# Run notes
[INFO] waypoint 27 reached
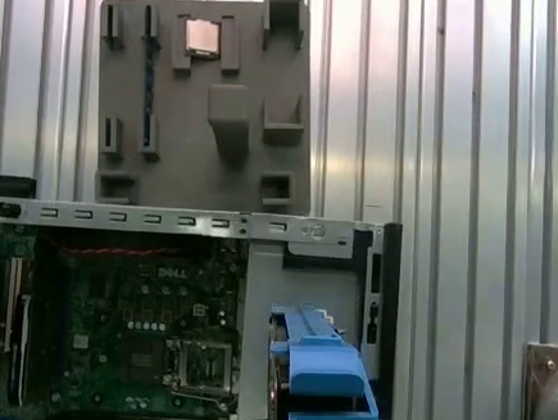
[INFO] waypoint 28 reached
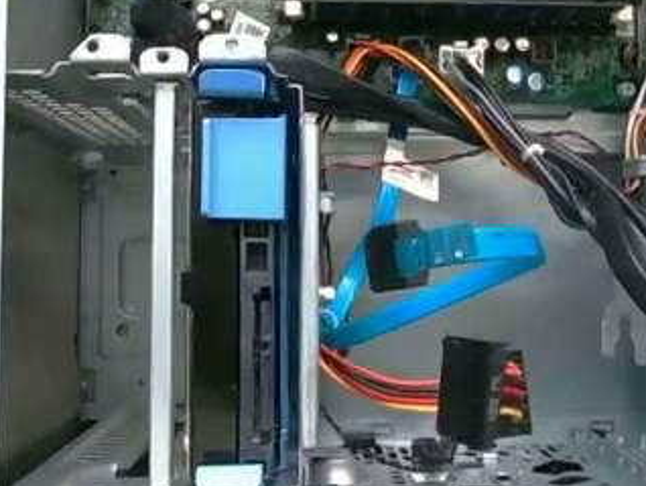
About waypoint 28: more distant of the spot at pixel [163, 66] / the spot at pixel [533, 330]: the spot at pixel [533, 330]
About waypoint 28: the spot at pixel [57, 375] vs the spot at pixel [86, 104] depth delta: 2.4 inches
